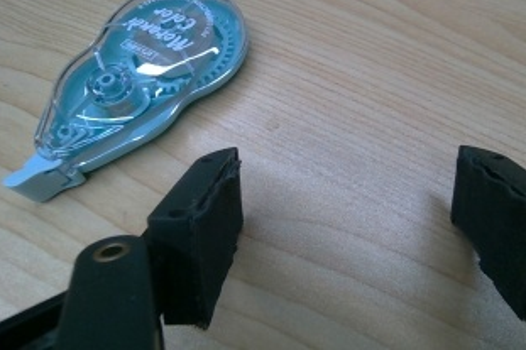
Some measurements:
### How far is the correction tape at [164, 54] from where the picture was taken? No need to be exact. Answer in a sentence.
The image puts the correction tape at [164, 54] at a depth of 13 centimetres.

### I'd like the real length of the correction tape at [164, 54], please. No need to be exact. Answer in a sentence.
The actual length of the correction tape at [164, 54] is close to 8 centimetres.

